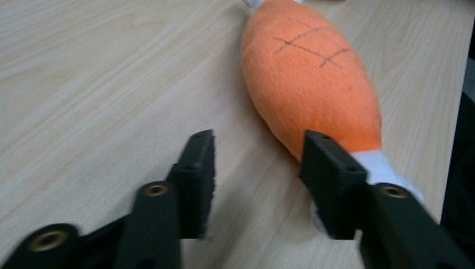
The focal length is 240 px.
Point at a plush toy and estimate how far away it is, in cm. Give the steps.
Position in the image: (310, 89)
Endpoints: (270, 128), (371, 83)
Size in pixels = sqrt((371 - 270)^2 + (128 - 83)^2) = 111 px
True size: about 5.3 cm
Distance = focal length * true size / size in pixels = 240 * 5.3 / 111 = 11.5 cm
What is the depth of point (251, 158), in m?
0.15
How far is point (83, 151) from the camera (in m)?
0.13
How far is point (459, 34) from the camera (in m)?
0.27
